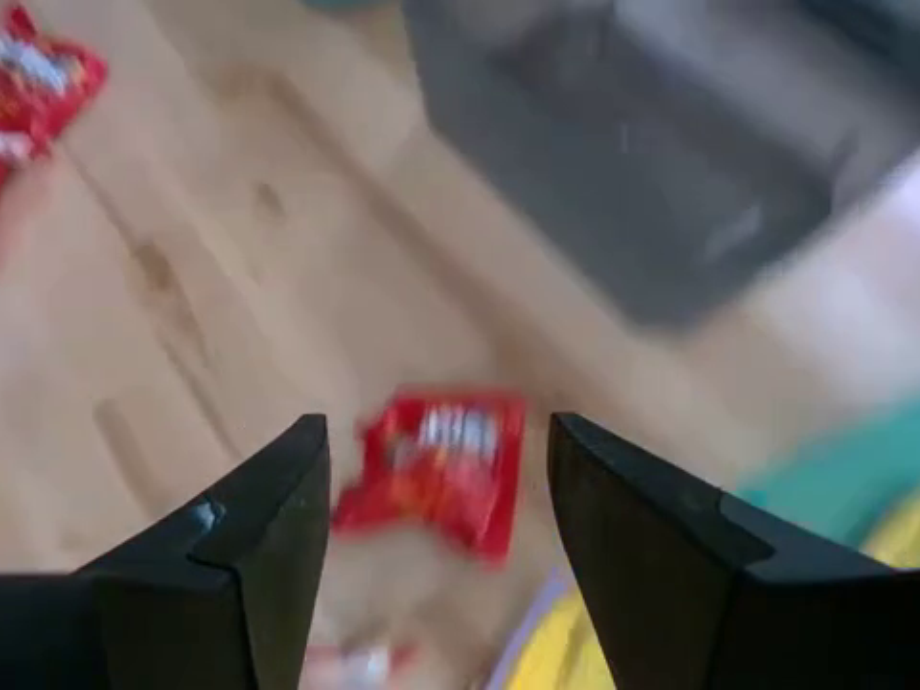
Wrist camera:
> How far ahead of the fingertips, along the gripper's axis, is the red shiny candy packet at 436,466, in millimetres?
Around 111 mm.
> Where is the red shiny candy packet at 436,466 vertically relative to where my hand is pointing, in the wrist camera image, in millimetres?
Down by 72 mm.
